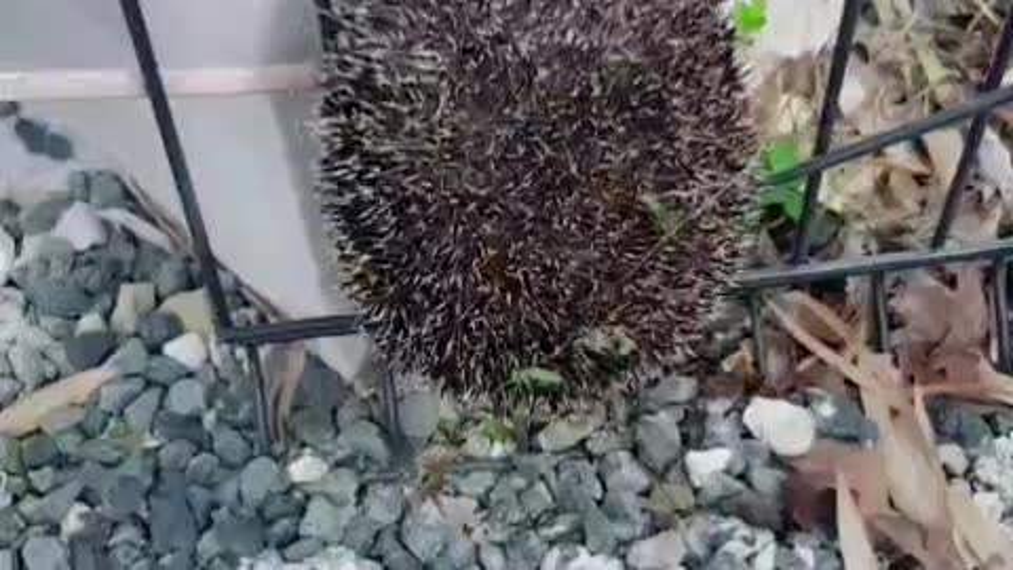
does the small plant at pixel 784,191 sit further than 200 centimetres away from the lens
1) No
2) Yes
1
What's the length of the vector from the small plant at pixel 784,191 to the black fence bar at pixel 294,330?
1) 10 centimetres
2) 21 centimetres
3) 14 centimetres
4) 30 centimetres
2
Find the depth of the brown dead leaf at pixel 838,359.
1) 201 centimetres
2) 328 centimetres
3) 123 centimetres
3
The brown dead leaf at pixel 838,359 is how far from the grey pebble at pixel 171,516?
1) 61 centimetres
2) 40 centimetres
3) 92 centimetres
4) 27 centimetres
4
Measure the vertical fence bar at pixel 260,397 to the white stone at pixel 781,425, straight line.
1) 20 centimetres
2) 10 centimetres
1
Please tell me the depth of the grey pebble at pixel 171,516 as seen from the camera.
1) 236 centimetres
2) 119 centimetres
2
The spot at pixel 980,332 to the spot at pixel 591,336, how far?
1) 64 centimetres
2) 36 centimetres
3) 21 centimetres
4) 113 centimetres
3
